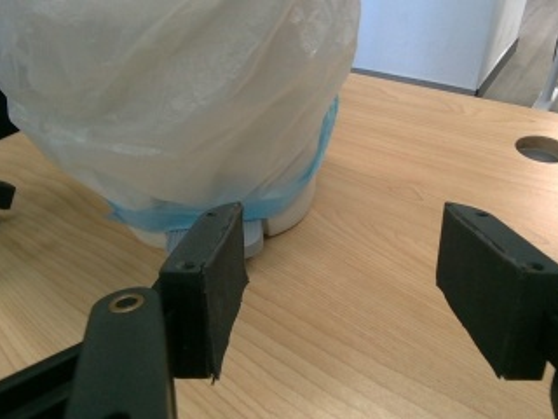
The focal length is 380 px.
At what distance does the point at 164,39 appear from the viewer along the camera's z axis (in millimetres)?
162

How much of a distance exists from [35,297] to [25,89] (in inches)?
6.43

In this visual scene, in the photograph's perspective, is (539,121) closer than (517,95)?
Yes

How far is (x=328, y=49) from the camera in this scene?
202 millimetres

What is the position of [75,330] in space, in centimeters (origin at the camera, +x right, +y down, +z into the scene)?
(-13.4, 8.0, 26.2)

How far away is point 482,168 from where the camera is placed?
340 mm

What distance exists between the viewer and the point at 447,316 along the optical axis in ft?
0.764

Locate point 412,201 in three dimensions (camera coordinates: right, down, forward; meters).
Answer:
(0.115, -0.007, 0.318)

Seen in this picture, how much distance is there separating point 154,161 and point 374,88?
0.371 metres

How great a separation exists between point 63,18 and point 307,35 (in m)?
0.105

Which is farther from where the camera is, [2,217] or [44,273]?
[2,217]

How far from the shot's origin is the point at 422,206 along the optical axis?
311mm

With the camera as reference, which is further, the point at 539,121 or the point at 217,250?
the point at 539,121

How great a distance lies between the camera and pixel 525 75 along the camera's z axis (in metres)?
1.775

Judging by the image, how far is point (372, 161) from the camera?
0.368 metres

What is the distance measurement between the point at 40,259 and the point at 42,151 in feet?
0.389

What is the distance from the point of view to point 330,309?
249mm

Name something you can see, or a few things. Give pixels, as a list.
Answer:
- clear bag [176,96]
